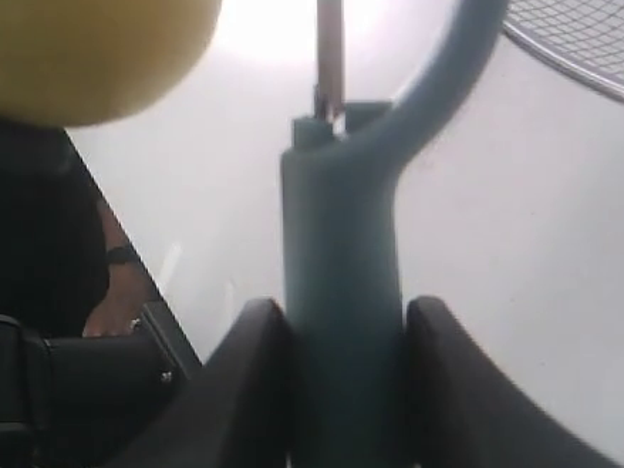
If I'm looking through this camera, how far away is the spot at (63, 224)?
(a) 158.5 cm (b) 94.1 cm
Answer: b
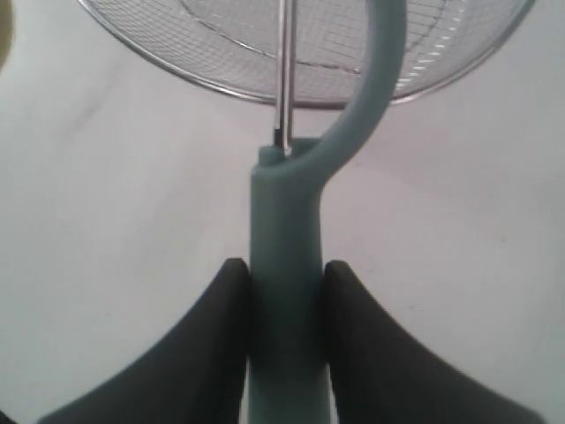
If I'm looking through this camera, how far away is the spot at (559, 241)?
(a) 26.1 cm (b) 88.0 cm (c) 48.0 cm
Answer: a
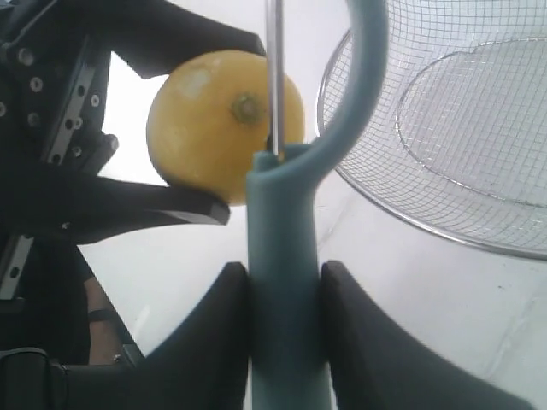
If I'm looking through this camera, how far away is the spot at (514, 137)?
(a) 79.5 cm (b) 20.4 cm (c) 50.5 cm (d) 32.1 cm
Answer: d
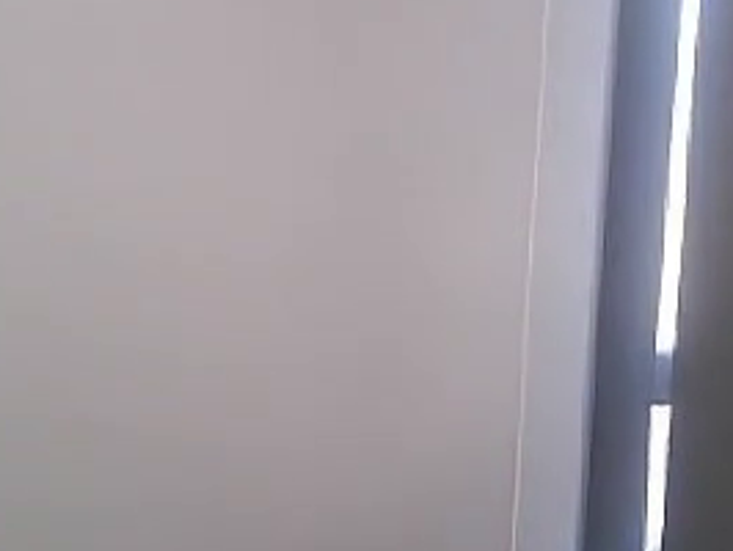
If I'm looking through this camera, how far away is the spot at (282, 290)?
(a) 91.8 cm (b) 43.6 cm
Answer: a
